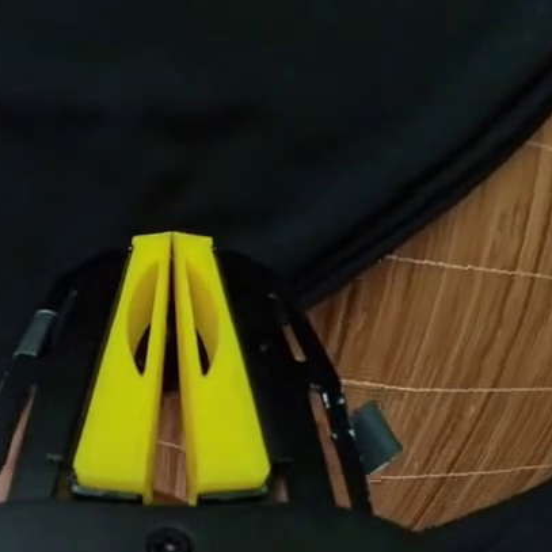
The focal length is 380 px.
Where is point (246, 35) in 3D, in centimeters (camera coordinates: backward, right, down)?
(-16.7, -0.9, -11.8)

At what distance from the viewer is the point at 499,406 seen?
0.856 feet

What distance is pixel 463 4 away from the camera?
0.162m

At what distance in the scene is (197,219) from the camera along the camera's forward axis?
201 mm

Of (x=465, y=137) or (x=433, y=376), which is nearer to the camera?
(x=465, y=137)

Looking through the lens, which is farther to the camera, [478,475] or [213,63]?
[478,475]

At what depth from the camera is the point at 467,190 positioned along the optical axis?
19.4 cm

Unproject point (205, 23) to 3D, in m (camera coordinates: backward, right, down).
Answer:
(-0.164, -0.029, -0.126)

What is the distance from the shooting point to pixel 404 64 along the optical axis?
174mm

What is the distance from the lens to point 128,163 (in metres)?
0.189

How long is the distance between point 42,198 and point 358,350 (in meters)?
0.215

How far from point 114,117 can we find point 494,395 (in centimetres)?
30.9

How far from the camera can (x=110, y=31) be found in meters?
0.161

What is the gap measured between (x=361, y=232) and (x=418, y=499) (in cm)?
24.3

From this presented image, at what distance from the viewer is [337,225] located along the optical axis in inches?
7.95

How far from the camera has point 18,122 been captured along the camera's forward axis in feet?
0.579

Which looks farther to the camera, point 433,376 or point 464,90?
point 433,376

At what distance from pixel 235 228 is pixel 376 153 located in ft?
0.274

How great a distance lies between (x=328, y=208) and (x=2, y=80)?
0.203 m

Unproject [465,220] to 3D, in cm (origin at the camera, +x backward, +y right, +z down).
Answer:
(-21.0, 11.0, -2.9)

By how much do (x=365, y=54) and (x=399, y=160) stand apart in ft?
0.181
